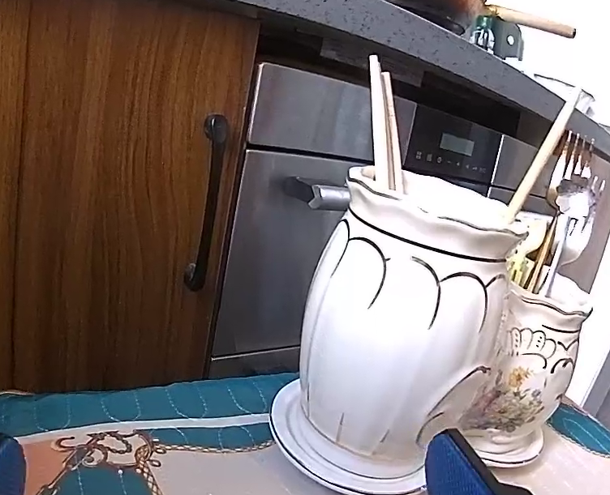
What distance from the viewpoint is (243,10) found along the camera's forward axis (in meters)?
0.369

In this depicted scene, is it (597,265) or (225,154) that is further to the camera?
(597,265)

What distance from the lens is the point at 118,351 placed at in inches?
16.43

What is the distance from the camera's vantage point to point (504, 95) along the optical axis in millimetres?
575

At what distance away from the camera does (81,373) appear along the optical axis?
40.1cm

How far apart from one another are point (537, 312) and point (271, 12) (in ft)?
0.961

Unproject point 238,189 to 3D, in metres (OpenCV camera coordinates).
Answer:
(-0.057, -0.052, 0.437)

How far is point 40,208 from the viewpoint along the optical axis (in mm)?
336

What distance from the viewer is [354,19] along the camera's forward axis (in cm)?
41.0

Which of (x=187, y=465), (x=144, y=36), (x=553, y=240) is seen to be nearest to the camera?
(x=187, y=465)

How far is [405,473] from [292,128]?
31.6cm

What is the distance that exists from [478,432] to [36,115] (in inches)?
13.90

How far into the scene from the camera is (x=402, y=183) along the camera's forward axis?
0.799 ft

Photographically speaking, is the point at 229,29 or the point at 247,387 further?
the point at 229,29

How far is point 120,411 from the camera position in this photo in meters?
0.244

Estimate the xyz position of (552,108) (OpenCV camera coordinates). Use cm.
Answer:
(37.4, -21.2, 66.0)

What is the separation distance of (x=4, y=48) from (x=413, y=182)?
279 millimetres

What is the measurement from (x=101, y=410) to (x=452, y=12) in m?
0.823

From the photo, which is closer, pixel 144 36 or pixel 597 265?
pixel 144 36

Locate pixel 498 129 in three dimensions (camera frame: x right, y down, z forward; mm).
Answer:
(329, -202, 783)

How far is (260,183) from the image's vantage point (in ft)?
1.463

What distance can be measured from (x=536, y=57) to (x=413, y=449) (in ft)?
4.283

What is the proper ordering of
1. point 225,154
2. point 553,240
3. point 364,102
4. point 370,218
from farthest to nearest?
point 364,102 > point 225,154 > point 553,240 > point 370,218
